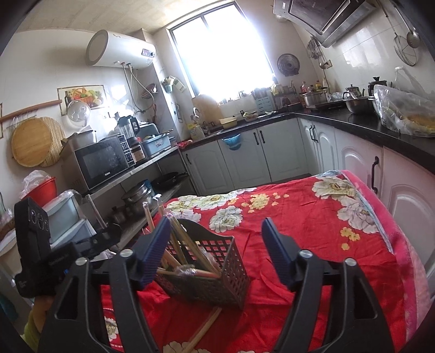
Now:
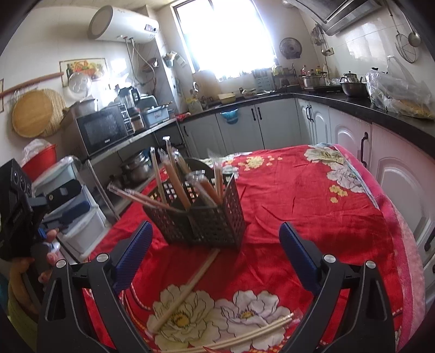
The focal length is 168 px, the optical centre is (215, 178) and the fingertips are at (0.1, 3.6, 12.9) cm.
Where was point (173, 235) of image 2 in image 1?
[173, 291]
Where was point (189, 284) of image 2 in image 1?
[191, 342]
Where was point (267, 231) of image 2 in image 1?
[272, 290]
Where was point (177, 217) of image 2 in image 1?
[175, 281]
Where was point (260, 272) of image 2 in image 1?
[263, 334]
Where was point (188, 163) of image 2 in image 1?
[183, 224]
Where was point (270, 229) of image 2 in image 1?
[275, 287]
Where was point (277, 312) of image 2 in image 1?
out of view
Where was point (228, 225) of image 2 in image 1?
[228, 292]
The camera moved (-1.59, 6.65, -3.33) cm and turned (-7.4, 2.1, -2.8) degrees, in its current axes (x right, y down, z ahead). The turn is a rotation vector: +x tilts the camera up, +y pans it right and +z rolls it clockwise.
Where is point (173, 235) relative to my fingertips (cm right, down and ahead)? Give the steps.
Match in image 1: (173, 291)
Lens distortion: too large to triangulate
Depth ~ 33.5 cm
Right of the camera ~ -9.2 cm
Down from the camera ~ 12.2 cm
Offset = (right, down, depth) - fingertips = (-9.2, 12.2, 33.5) - (0.1, 3.6, 12.9) = (-9.3, 8.6, 20.6) cm
Between the fingers? no
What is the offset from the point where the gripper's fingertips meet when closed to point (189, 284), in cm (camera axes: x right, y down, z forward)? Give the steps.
Match in image 1: (191, 342)
Lens distortion: too large to triangulate
Depth ~ 23.6 cm
Right of the camera ~ -4.4 cm
Down from the camera ~ 17.7 cm
Offset = (right, down, depth) - fingertips = (-4.4, 17.7, 23.6) - (0.1, 3.6, 12.9) = (-4.5, 14.1, 10.7) cm
Between the fingers? no
